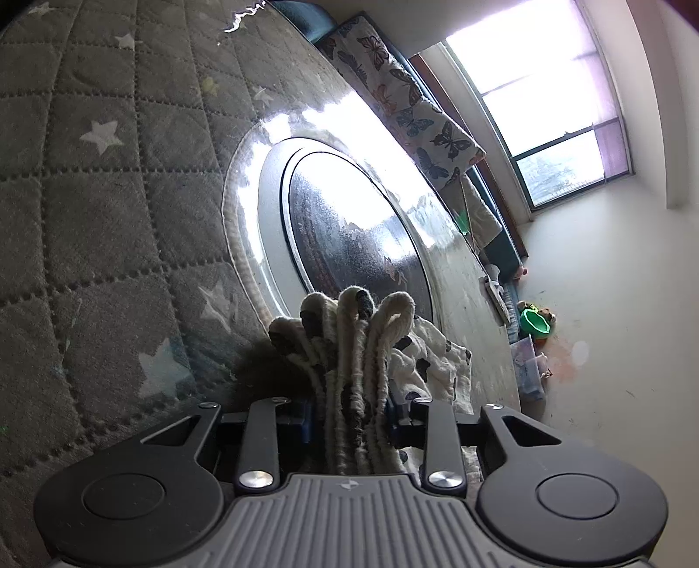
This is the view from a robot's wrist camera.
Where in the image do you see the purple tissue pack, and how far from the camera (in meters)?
No purple tissue pack in view, so I can't say.
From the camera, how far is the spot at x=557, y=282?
About 2.36 m.
